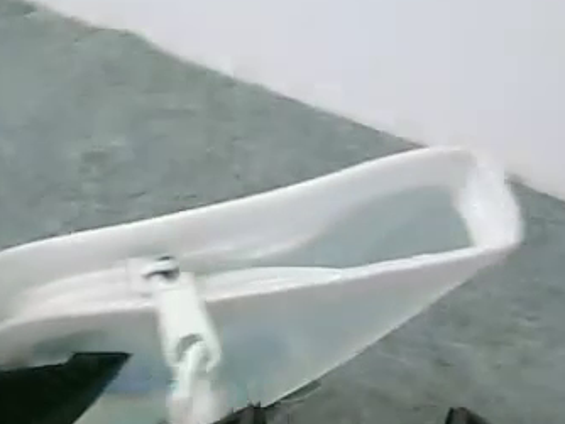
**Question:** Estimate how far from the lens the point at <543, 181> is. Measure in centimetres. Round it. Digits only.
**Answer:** 50

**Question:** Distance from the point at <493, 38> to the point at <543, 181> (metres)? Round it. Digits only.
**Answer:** 0.10

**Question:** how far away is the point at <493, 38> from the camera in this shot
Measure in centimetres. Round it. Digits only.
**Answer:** 46

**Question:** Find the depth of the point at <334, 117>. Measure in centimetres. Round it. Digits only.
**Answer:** 52

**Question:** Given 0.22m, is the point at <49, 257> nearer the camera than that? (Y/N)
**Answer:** Y.

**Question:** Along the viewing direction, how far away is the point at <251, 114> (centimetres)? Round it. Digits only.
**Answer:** 50

